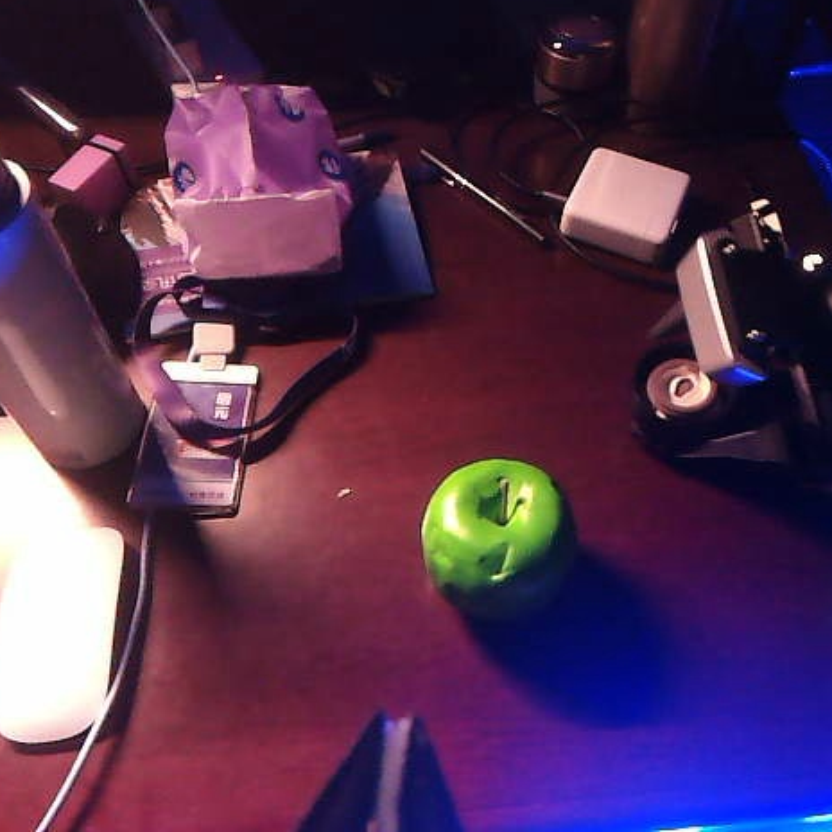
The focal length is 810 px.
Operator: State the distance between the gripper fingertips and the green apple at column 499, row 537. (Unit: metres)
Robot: 0.302 metres
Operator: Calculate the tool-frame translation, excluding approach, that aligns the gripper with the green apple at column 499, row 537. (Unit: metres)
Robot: 0.019 metres to the right, 0.169 metres down
